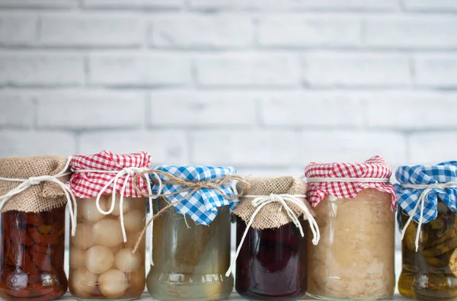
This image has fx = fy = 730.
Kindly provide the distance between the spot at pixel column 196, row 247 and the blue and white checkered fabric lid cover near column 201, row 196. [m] 0.047 meters
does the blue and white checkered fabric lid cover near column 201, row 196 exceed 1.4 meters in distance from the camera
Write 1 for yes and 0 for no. 0
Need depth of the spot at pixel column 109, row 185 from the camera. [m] 0.639 meters
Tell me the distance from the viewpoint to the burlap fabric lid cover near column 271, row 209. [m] 0.642 meters
